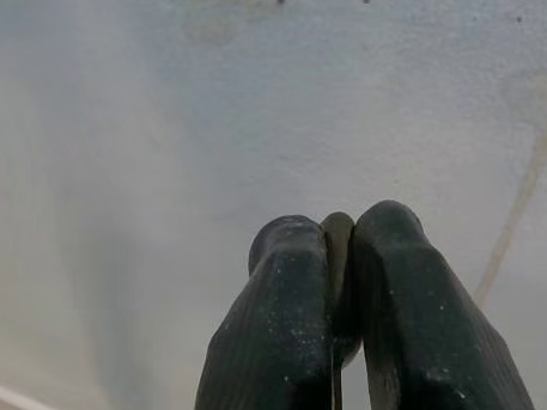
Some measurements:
Looking at pixel (544, 5) and the thin metal key @ (339, 242), the camera sits closer to the thin metal key @ (339, 242).
The distance between the lens and pixel (55, 18) is three hundred seventy-three millimetres.
From where the picture was taken, pixel (479, 44) is about two hundred seventy millimetres away.
Between pixel (257, 160) and pixel (522, 35), the one that lies farther from the camera is pixel (257, 160).
Straight-line distance, pixel (257, 160) to the thin metal key @ (339, 242): two hundred eighty-two millimetres.
Judging by eye, pixel (445, 53) is two hundred seventy-nine millimetres from the camera.
The depth of pixel (309, 109) is three hundred thirty-four millimetres.
A string stretched from pixel (544, 5) to pixel (479, 44) would measure thirty-seven millimetres.
